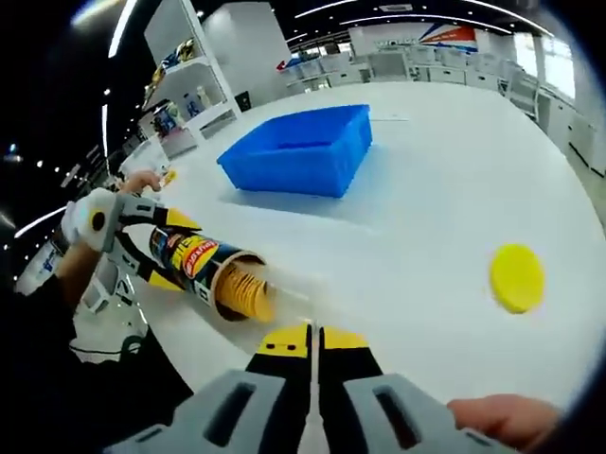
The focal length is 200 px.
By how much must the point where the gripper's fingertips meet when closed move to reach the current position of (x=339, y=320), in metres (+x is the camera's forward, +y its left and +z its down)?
(0.024, -0.011, 0.021)

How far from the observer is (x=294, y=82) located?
2.193m

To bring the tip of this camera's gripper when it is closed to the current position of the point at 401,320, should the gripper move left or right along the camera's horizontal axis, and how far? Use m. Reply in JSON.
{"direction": "right", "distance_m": 0.059}

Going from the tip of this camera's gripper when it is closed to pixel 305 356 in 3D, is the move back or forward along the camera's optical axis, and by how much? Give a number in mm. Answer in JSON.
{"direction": "back", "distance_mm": 59}

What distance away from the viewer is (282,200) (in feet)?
0.950

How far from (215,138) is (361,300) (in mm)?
1043

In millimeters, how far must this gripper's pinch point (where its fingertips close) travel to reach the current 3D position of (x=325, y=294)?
44

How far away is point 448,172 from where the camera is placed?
22.2 centimetres

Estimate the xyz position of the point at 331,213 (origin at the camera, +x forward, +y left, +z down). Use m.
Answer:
(0.239, -0.023, -0.017)

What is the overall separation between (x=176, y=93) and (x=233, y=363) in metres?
1.669

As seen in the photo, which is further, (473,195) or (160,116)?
(160,116)

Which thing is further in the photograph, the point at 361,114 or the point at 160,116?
the point at 160,116

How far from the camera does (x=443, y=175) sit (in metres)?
0.221

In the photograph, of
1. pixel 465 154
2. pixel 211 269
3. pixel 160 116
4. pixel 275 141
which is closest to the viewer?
pixel 211 269

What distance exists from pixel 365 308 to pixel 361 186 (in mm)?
161

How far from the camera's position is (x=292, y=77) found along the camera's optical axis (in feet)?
7.059

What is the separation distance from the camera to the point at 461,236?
15.9cm

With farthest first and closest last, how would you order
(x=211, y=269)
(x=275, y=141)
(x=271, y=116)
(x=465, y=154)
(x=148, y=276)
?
1. (x=271, y=116)
2. (x=275, y=141)
3. (x=465, y=154)
4. (x=148, y=276)
5. (x=211, y=269)

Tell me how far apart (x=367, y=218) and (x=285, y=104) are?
3.019 feet

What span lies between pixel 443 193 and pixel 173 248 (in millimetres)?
319

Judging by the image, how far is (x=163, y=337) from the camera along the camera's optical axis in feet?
0.593

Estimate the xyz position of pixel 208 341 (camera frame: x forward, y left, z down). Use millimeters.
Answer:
(166, 111, 122)

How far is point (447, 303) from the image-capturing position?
0.128 metres

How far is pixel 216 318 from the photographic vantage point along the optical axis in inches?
7.27

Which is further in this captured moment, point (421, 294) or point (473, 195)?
point (473, 195)

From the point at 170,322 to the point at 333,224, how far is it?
25.3 centimetres

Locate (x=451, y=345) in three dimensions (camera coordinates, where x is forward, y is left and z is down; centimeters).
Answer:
(10.4, -10.5, 8.9)
